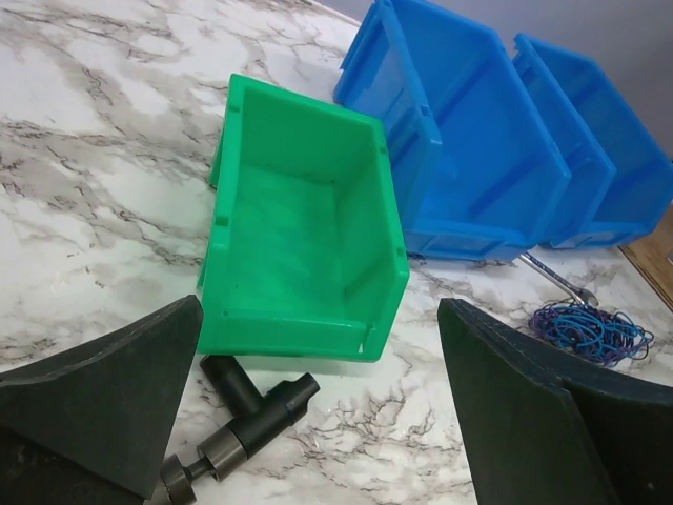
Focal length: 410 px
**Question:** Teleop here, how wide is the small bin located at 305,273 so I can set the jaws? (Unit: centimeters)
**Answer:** 11.9 cm

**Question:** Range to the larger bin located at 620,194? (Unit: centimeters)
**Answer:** 50.7 cm

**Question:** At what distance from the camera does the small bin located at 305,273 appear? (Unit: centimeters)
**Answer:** 31.9 cm

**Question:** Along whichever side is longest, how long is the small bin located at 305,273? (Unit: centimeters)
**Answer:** 18.1 cm

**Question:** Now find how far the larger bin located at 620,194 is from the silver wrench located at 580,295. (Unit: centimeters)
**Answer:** 15.4 cm

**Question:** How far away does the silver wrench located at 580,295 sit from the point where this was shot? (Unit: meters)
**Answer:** 0.457 m

